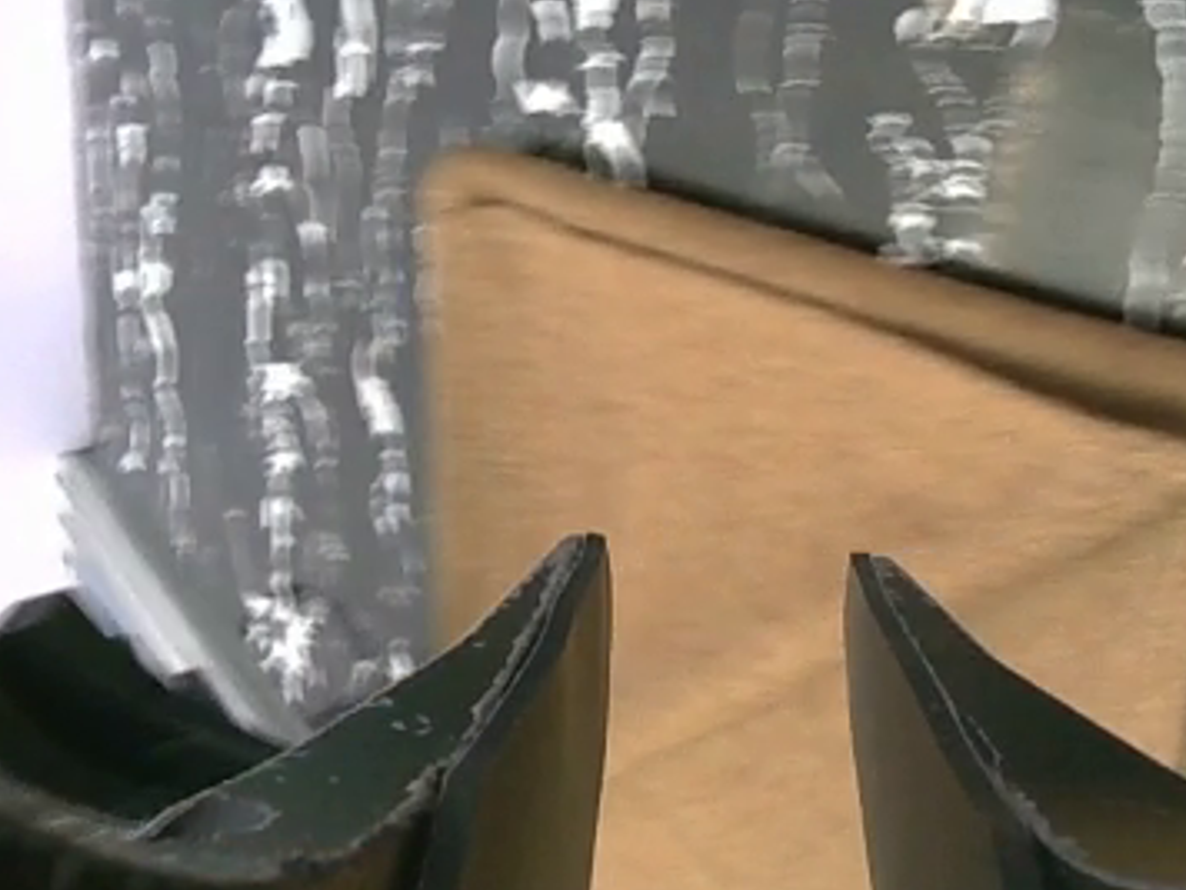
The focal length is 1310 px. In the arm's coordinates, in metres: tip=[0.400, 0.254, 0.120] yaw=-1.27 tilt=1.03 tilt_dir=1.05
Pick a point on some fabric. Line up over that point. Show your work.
Fabric: at (734, 395)
Going straight down, the gripper lands at: (1182, 443)
Gap right in the image ≈ -0.108 m
Gap up in the image ≈ -0.005 m (as if seen from straight overhead; perspective puts the point's pixel above the landing spot)
Image right, in the arm's axes = (cos(yaw), sin(yaw)) = (cos(-1.27), sin(-1.27)) = (0.296, -0.955)
Image up, in the arm's axes = (-sin(yaw), cos(yaw)) = (0.955, 0.296)
Move = gap right × image right + gap up × image up = -0.108 × (0.296, -0.955) + (-0.005) × (0.955, 0.296) = (-0.037, 0.102) m
Target = tip + move = (0.400, 0.254) + (-0.037, 0.102) = (0.363, 0.356) m
Length of the move = √((-0.037)² + 0.102²) = 0.109 m
Lined up to begin with (within 0.02 m)? 0.109 ≥ 0.02, so no
